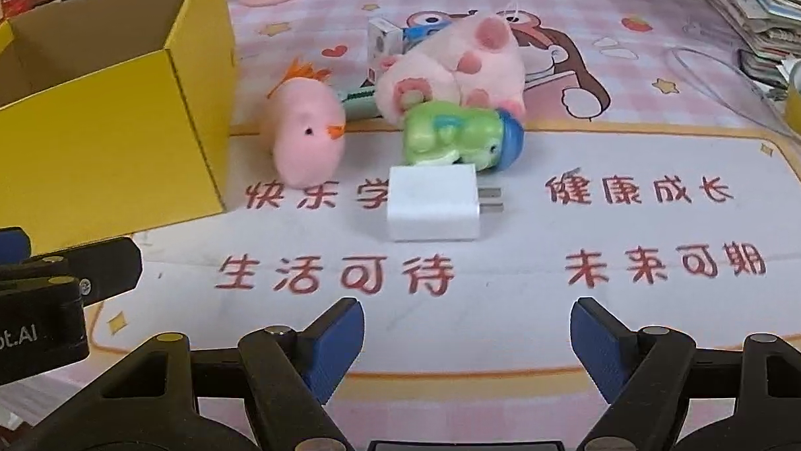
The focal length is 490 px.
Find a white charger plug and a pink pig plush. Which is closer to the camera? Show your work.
White charger plug: pixel (433, 207), depth ≈ 26.5 cm
Pink pig plush: pixel (462, 68), depth ≈ 31.4 cm
Depths: 26.5 < 31.4
Closer: white charger plug
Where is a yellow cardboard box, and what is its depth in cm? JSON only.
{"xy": [86, 121], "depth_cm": 21.5}
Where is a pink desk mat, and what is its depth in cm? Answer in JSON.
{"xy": [481, 416], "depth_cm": 20.6}
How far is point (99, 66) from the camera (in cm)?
37.0
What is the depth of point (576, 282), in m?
0.262
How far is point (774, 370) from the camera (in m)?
0.074
